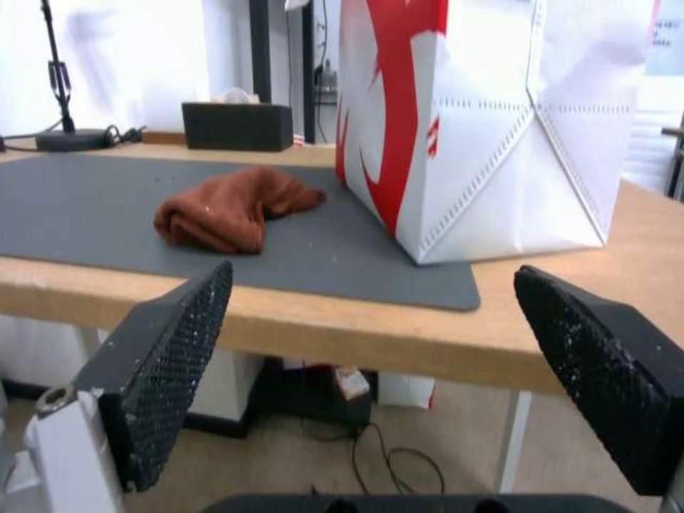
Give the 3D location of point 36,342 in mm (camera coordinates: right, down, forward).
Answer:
(-1095, 213, 1213)

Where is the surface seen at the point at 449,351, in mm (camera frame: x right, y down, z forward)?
(63, 41, 212)

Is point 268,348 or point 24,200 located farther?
point 24,200

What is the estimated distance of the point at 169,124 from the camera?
0.874m

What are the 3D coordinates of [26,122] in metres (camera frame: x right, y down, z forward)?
(-0.890, -0.292, 0.954)

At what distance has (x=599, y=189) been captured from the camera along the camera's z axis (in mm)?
319

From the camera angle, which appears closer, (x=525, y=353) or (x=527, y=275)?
(x=527, y=275)

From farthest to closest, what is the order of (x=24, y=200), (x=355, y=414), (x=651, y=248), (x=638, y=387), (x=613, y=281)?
(x=355, y=414) > (x=24, y=200) > (x=651, y=248) > (x=613, y=281) > (x=638, y=387)

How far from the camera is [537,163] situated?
0.299m

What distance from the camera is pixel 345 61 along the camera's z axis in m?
0.424

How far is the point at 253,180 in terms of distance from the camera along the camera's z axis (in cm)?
37.0

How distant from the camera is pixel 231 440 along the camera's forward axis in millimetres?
1168

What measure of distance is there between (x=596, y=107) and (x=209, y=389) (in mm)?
1144

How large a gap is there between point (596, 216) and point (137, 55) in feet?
3.227

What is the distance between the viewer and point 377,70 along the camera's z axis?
326mm

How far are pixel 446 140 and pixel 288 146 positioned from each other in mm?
629

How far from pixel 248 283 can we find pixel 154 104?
2.610 feet

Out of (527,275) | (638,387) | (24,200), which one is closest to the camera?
(638,387)

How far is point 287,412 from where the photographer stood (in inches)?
46.46

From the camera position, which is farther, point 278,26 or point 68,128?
point 278,26

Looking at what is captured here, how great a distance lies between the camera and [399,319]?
22.9 centimetres

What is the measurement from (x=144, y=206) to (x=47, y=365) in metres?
1.212

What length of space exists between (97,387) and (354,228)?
31.0 centimetres
